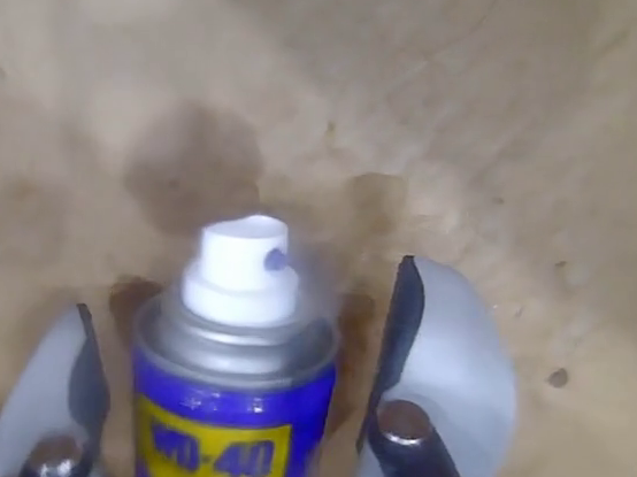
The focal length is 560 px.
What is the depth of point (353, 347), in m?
0.15
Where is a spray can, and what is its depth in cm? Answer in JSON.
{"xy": [231, 351], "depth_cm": 9.0}
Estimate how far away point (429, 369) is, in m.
0.09
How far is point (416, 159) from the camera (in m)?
0.12
